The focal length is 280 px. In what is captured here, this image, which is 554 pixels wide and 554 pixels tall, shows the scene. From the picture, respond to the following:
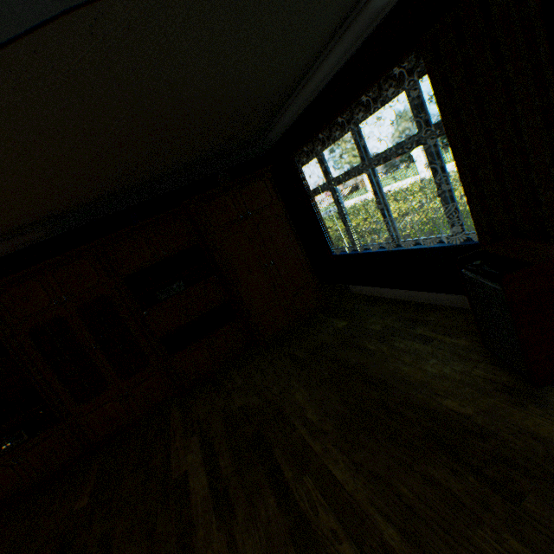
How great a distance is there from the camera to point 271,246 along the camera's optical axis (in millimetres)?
4488

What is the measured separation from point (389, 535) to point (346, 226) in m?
3.75

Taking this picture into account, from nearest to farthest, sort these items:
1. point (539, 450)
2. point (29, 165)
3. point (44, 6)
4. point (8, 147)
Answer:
point (44, 6) < point (539, 450) < point (8, 147) < point (29, 165)

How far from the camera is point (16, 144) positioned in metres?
2.17

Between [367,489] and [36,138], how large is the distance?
357 centimetres

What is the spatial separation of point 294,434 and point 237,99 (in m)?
3.57

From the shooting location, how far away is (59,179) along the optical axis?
302 cm

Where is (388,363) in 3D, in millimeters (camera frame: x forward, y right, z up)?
(2877, 1155, -904)

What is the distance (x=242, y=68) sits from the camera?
102 inches

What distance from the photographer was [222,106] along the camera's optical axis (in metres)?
3.12

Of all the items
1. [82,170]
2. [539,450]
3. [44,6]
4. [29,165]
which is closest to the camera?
[44,6]

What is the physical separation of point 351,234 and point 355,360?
7.08ft

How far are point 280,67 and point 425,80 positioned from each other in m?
68.3

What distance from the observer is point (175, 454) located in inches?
120

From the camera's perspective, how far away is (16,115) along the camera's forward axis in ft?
6.19

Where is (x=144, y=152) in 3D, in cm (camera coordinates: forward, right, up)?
(336, -160, 151)

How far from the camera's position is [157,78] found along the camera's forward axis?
85.8 inches

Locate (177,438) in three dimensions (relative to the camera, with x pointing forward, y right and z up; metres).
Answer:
(3.31, -1.20, -1.93)

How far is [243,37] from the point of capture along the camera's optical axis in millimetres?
2184

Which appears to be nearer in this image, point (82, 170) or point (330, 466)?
point (330, 466)

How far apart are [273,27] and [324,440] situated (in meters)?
3.42

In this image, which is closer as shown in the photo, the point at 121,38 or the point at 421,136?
the point at 121,38

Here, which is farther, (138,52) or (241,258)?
(241,258)
